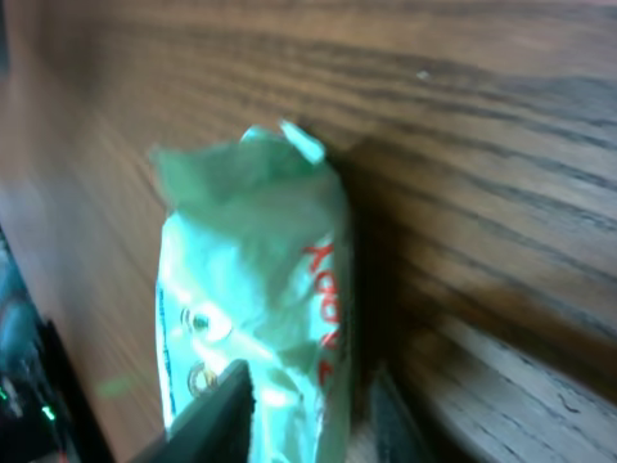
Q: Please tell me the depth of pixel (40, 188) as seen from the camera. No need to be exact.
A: approximately 47cm
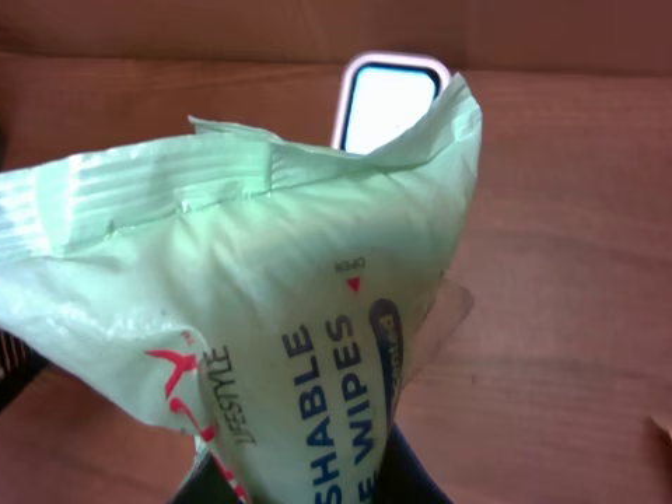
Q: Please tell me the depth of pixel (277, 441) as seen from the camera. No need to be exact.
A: approximately 6cm
